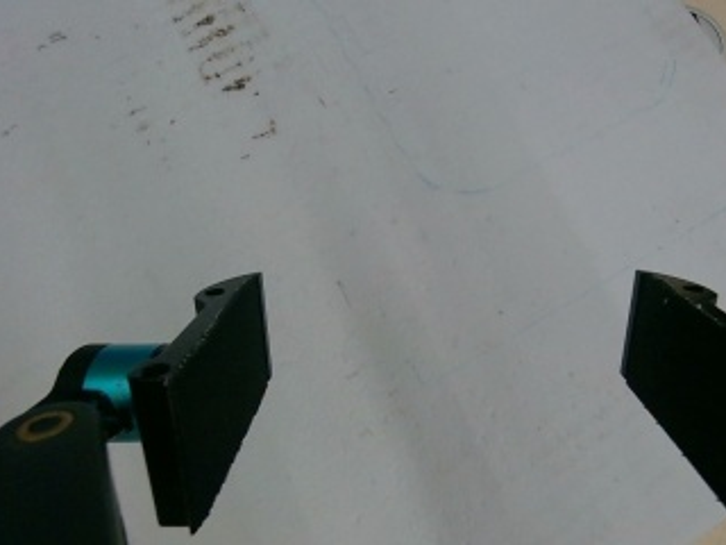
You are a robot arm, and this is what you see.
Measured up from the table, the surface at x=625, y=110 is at 0 inches.
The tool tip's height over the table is 5 inches.
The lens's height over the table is 10 inches.
